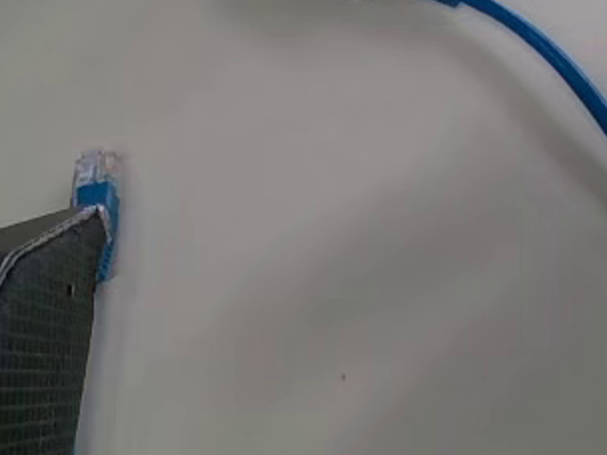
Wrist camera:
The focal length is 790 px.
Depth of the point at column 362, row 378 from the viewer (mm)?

169 mm

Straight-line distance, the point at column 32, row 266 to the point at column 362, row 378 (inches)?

4.1 in

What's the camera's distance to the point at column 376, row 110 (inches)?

8.2 in

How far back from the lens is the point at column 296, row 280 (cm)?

18.5 cm

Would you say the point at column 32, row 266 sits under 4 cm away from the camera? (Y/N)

N

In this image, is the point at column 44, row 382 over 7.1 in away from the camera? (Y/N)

N

